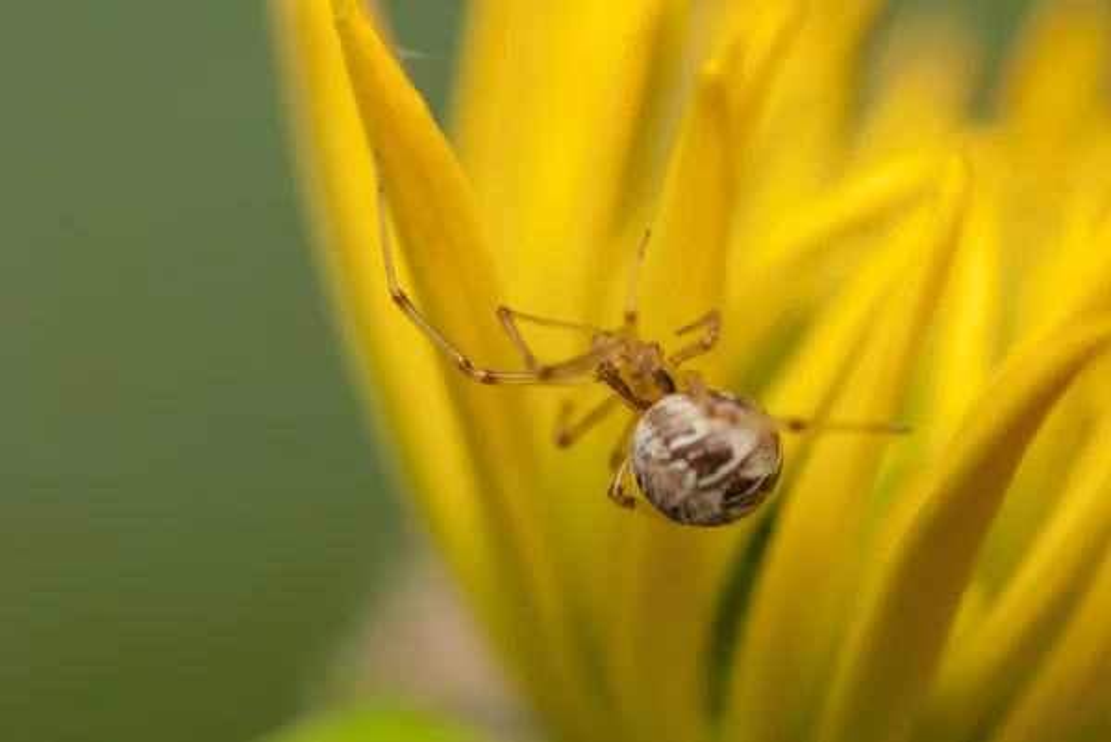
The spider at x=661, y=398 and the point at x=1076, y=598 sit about 1.3cm from each other.
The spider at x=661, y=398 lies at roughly 6.4cm from the camera.
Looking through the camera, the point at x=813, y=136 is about 6.5cm away.
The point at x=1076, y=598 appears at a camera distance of 5.5cm.
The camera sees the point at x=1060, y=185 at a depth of 6.6cm.
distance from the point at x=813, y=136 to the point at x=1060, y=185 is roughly 0.6cm
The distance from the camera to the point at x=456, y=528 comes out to 6.2cm.
